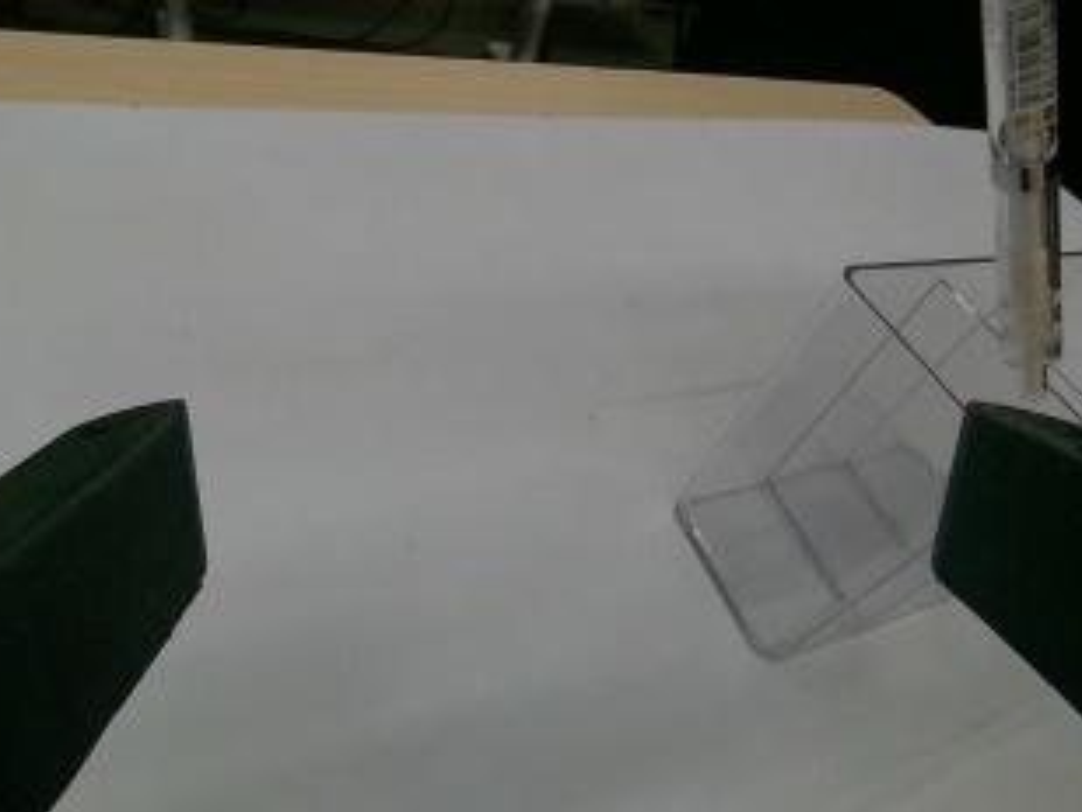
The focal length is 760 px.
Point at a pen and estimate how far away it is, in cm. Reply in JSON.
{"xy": [1020, 68], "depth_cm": 14.5}
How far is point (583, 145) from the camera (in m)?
0.393
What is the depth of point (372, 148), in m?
0.343
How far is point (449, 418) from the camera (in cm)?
25.5
